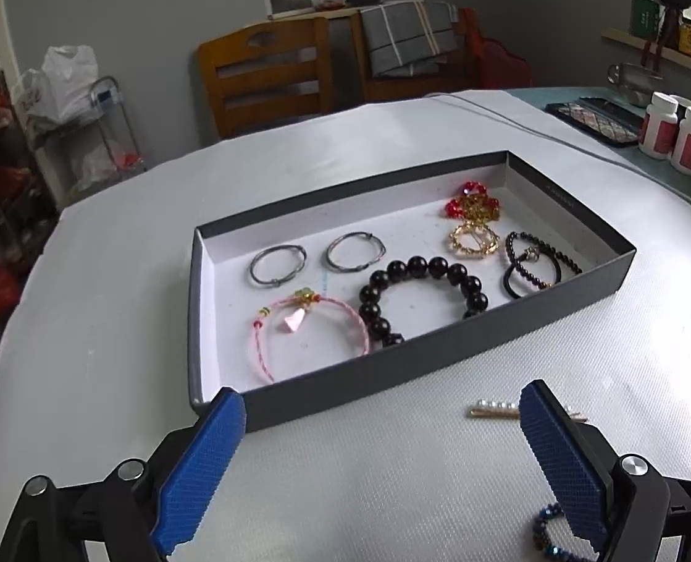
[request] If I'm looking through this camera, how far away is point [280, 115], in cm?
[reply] Roughly 114.2 cm.
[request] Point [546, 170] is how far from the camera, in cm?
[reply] Looks like 37.6 cm.
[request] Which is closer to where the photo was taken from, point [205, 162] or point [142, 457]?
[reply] It's point [142, 457].
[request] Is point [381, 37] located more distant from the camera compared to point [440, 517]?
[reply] yes
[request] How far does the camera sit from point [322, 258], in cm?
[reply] Looks like 30.6 cm.
